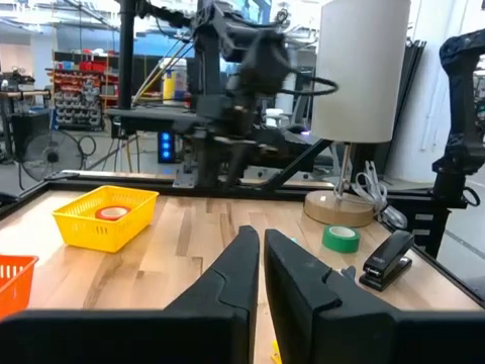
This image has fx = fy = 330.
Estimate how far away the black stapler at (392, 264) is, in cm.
44.3
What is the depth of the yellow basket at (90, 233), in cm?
49.8
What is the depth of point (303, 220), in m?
0.612
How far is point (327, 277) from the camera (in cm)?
7.1
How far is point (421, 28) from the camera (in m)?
3.269
